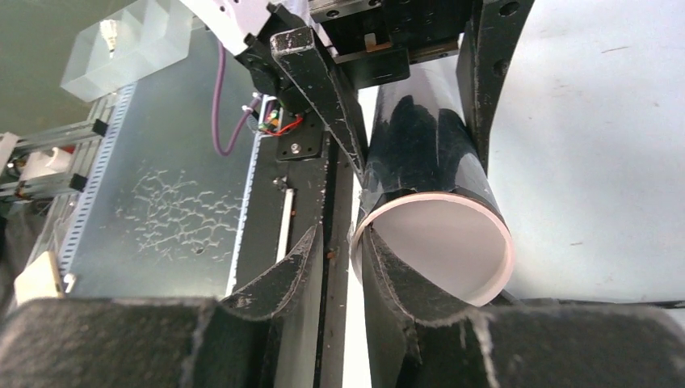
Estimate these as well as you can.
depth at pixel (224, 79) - 635 mm
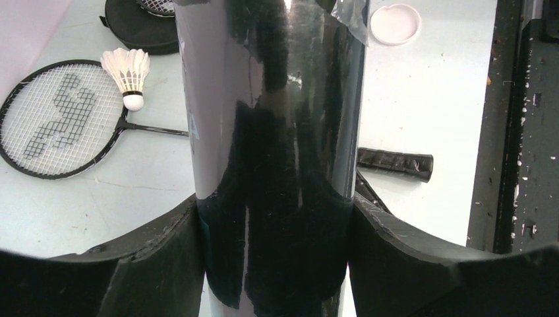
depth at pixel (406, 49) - 379 mm
